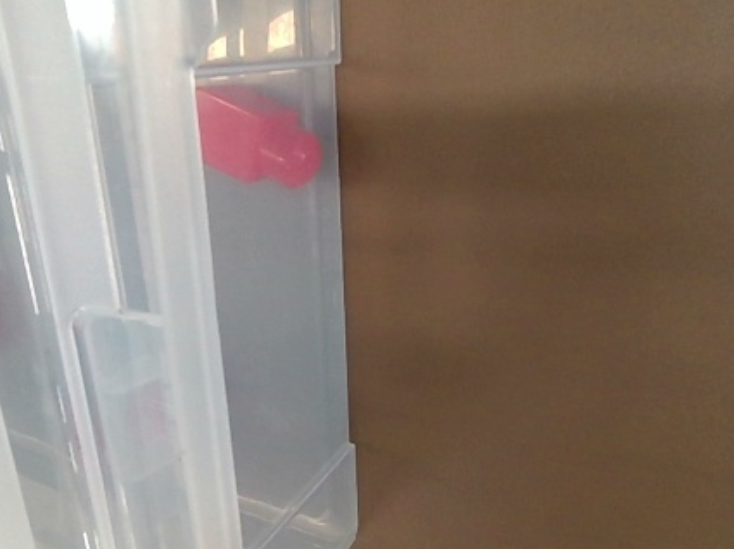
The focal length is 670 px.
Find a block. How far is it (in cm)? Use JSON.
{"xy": [254, 137], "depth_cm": 27.1}
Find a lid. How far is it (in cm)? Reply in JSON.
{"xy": [139, 460], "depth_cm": 19.1}
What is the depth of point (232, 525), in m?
0.196
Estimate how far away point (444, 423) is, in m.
0.328
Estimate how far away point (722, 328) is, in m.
0.252
